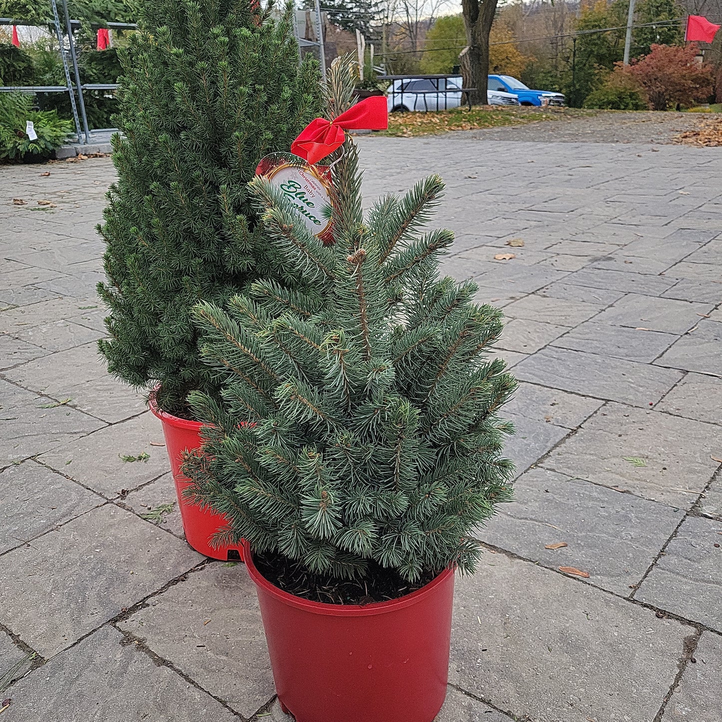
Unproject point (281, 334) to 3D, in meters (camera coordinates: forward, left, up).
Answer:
(1.51, 0.17, 0.06)

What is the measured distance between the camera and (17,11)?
1377 cm

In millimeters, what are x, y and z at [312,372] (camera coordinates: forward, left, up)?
(1609, 111, -26)

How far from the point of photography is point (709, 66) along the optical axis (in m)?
23.9

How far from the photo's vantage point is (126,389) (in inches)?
159

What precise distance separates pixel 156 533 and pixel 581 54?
31.1m

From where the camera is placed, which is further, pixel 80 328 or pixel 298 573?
pixel 80 328

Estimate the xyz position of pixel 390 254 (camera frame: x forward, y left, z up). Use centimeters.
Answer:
(174, -7, 26)

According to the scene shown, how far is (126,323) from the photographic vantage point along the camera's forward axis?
2.36m

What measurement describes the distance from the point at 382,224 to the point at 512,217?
633cm

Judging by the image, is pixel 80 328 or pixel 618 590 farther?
pixel 80 328

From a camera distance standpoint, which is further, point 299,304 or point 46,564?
point 46,564

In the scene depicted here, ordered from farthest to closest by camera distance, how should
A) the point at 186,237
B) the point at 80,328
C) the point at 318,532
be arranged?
the point at 80,328 > the point at 186,237 > the point at 318,532

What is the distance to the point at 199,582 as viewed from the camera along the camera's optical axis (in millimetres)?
2479

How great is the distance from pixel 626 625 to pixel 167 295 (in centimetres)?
177

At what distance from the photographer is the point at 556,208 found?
8.05 meters

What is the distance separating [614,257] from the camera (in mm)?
6102

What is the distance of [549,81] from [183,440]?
103ft

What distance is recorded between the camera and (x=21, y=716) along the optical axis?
1985 mm

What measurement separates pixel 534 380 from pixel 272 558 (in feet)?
8.13

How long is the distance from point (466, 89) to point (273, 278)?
1873 cm

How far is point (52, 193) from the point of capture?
32.7 feet

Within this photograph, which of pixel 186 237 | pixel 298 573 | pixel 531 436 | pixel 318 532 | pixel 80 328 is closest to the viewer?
pixel 318 532
